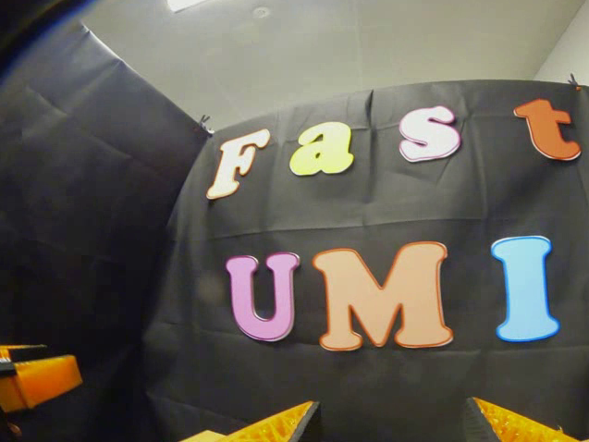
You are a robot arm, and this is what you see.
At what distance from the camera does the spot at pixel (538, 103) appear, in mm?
758
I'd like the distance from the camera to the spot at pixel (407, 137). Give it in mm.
938
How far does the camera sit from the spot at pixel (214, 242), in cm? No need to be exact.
113
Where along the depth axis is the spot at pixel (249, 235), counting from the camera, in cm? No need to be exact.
105
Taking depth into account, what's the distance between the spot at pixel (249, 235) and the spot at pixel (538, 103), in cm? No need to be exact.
115
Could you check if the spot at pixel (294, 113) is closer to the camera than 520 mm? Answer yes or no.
No.
